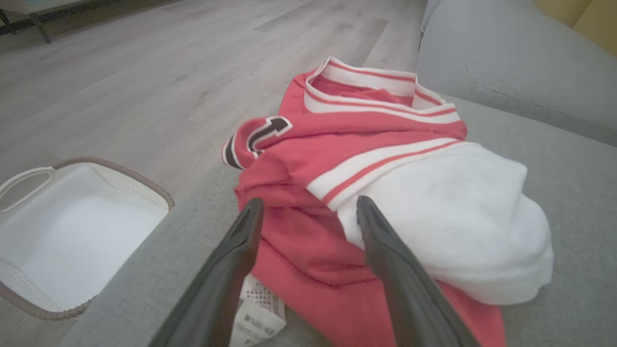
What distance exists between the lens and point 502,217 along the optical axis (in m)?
0.116

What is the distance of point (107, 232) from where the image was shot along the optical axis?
1.391 ft

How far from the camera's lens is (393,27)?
1771mm

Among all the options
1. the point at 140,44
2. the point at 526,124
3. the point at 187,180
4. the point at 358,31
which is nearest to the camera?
the point at 526,124

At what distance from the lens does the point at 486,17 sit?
0.712m

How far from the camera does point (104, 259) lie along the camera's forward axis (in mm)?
385

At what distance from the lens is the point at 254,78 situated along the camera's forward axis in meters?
1.032

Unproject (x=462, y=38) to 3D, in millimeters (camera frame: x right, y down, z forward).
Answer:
(402, -380, 595)

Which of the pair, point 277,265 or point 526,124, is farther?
point 526,124

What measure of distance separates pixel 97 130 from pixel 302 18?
1.524 meters

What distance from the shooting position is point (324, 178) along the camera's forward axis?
11.1 cm

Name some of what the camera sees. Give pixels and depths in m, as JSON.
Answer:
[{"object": "white sewn-in tag", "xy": [262, 315], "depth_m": 0.110}]

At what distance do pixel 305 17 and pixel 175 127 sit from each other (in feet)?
4.798

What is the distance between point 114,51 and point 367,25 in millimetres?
1606

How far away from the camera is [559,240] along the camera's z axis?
0.498 ft

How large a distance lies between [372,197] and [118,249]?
0.470 metres

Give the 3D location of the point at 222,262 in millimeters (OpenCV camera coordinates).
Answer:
(-27, 25, 73)
